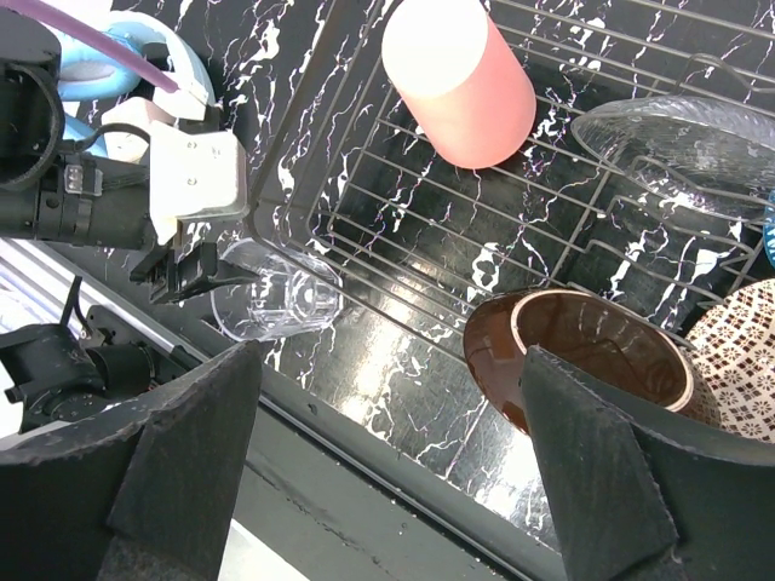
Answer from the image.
teleop check: sideways distance from claw to the pink cup seen at (458, 78)? A rough figure will do.
Answer:
38 millimetres to the right
On which side, left or right, of the fingers is the dish rack seen at (426, 239)?
Answer:
right
What's the forward offset of the pink cup seen at (458, 78) from the fingertips along the tool axis? A rough figure will do.
Answer:
170 millimetres
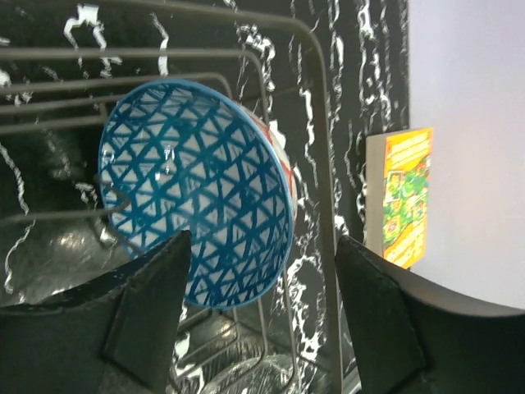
teleop check: sideways distance from claw to the dish rack seen at (53, 123)? A rough figure will do.
Answer:
122 millimetres to the left
What's the forward offset of the dish rack seen at (53, 123) from the fingertips along the tool axis? A rough figure will do.
Answer:
74 millimetres
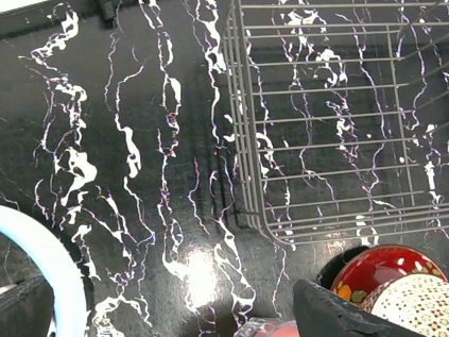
teleop check: sideways distance from claw to the dish rack seen at (373, 86)? A rough figure will do.
Answer:
222 millimetres to the right
What's the forward offset of the red floral plate seen at (380, 265) from the fingertips along the tool axis? A rough figure will do.
Answer:
171 millimetres
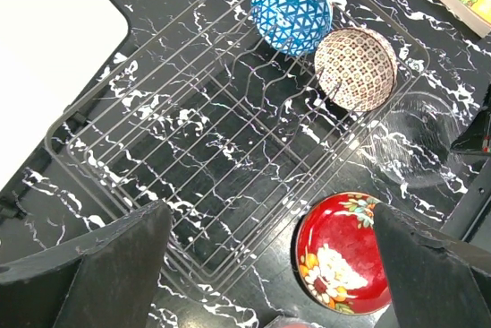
teleop check: sideways distance from claw to the cream-gold patterned bowl seen at (354, 57)? A rough figure will do.
Answer:
98 millimetres to the right
What's the forward offset of the blue patterned bowl seen at (291, 4) from the fingertips along the tool axis? A rough figure will do.
Answer:
367 millimetres
